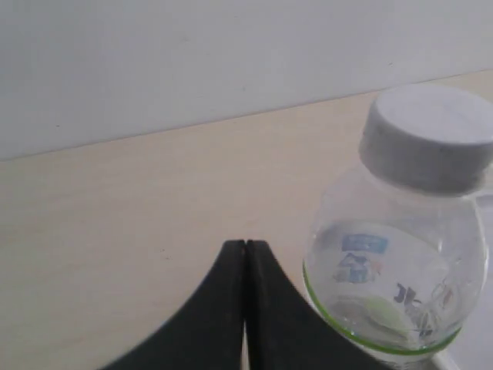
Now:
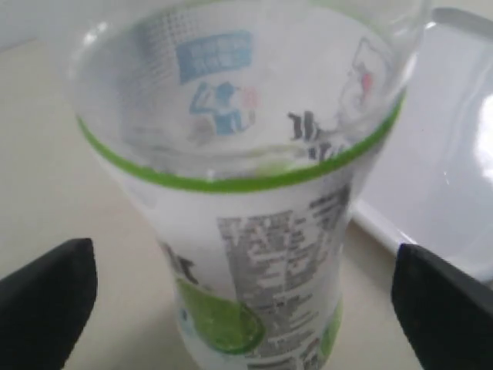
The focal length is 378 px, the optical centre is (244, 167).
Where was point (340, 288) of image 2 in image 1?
out of view
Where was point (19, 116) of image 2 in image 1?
[190, 187]
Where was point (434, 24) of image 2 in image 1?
out of view
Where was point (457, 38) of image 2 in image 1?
out of view
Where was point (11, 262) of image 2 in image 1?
[175, 297]
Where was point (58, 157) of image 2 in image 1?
[211, 227]
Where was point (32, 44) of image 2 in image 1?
[204, 128]
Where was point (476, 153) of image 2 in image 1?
out of view
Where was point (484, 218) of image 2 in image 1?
out of view
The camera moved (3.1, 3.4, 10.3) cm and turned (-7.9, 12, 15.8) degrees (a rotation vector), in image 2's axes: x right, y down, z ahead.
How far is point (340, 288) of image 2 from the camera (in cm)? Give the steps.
Same point in image 1: out of view, so can't triangulate
Depth: about 18.9 cm
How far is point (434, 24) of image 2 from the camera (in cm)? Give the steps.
Same point in image 1: out of view, so can't triangulate
Depth: about 36.4 cm
